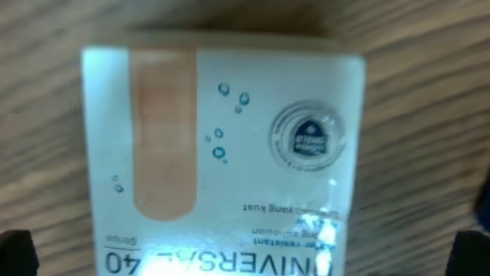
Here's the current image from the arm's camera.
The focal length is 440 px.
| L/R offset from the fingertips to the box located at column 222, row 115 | left by 0.4 centimeters |
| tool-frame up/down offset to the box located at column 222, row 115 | up by 1.4 centimeters |
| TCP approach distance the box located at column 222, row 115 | 4.0 centimeters |
